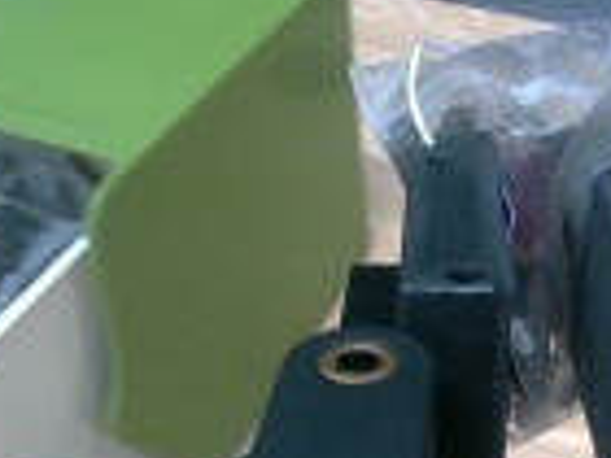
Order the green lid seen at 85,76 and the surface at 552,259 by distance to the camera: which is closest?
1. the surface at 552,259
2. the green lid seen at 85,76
1
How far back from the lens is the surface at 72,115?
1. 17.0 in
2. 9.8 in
2
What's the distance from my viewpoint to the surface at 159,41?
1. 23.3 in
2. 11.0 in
2
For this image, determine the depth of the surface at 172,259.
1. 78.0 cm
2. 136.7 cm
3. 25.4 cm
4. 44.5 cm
3
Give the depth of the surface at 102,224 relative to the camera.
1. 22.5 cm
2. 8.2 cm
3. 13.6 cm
1
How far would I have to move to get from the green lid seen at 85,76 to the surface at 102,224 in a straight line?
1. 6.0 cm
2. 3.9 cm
1
